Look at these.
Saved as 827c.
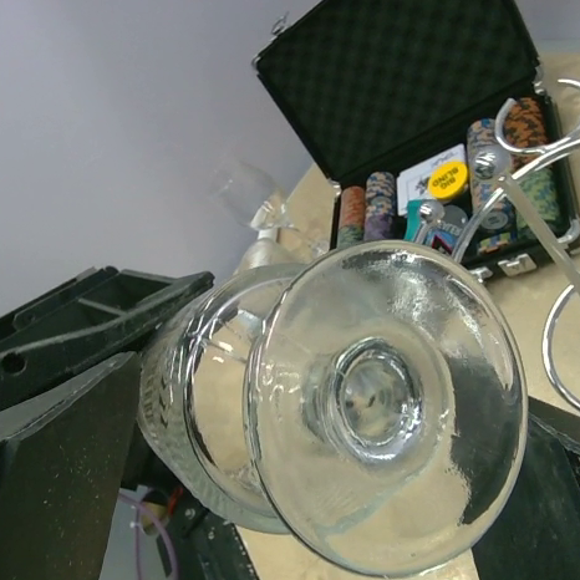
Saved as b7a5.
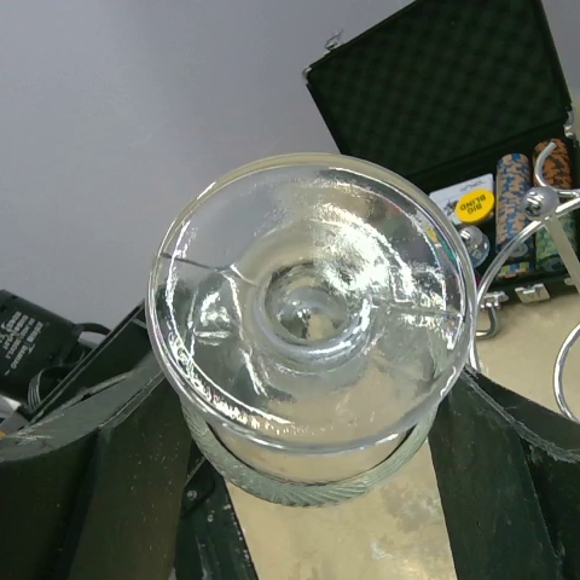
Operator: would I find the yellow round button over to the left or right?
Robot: Right.
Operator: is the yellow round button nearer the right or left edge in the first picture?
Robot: Right.
